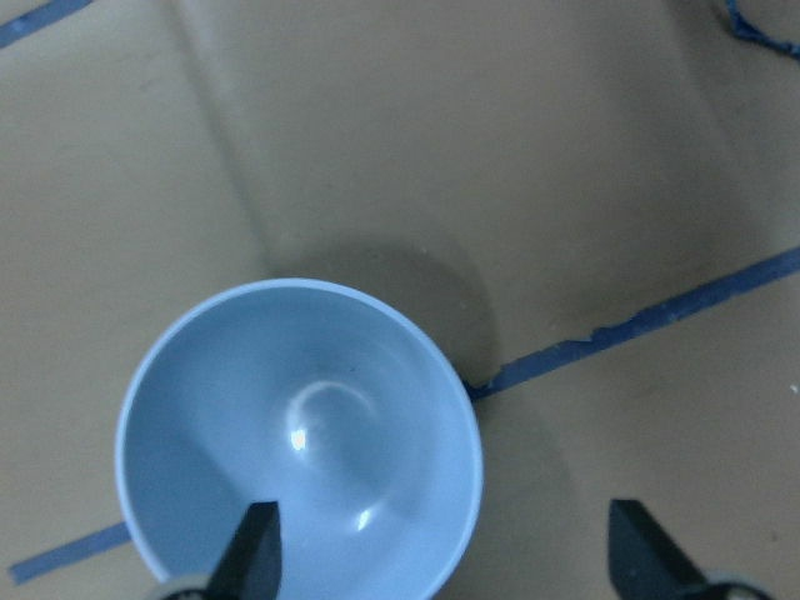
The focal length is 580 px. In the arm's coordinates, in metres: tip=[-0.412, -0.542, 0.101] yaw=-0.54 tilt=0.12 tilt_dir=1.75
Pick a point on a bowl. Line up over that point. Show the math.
Bowl: at (293, 393)
Where the gripper would land: (449, 446)
Gap right in the image ≈ -0.068 m
Gap up in the image ≈ 0.018 m
Image right, in the arm's axes = (cos(yaw), sin(yaw)) = (cos(-0.54), sin(-0.54)) = (0.858, -0.514)
Image up, in the arm's axes = (-sin(yaw), cos(yaw)) = (0.514, 0.858)
Move = gap right × image right + gap up × image up = -0.068 × (0.858, -0.514) + 0.018 × (0.514, 0.858) = (-0.049, 0.050) m
New position = tip + move = (-0.412, -0.542) + (-0.049, 0.050) = (-0.461, -0.492) m
Length of the move = √((-0.049)² + 0.050²) = 0.070 m
Lined up already (within 0.02 m)? 0.070 ≥ 0.02, so no
